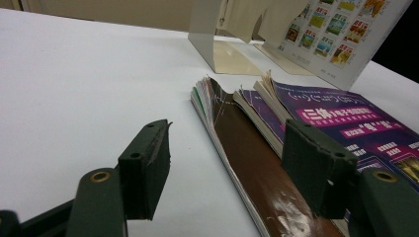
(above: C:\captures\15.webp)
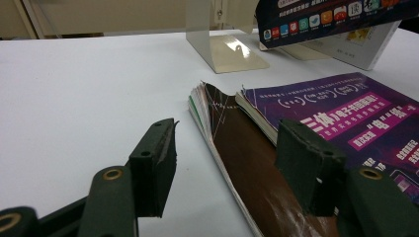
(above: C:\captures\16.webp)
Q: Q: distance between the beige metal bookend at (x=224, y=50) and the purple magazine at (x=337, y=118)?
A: 19.5 centimeters
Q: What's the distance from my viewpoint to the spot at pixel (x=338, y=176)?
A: 6.8 centimeters
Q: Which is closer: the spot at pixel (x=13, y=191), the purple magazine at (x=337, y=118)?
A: the spot at pixel (x=13, y=191)
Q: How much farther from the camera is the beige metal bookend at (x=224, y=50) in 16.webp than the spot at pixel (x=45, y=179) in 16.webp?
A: 18.9 centimeters
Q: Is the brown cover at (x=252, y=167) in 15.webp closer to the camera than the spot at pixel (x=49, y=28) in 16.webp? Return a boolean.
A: true
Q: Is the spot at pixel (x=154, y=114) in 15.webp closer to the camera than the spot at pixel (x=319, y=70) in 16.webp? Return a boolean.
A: true
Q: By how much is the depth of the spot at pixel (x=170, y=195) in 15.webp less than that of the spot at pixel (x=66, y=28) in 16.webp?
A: 112.1 centimeters
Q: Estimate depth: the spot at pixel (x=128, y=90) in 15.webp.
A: 21.6 centimeters
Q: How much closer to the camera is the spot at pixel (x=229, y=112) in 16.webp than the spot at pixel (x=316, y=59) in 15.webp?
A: 17.9 centimeters
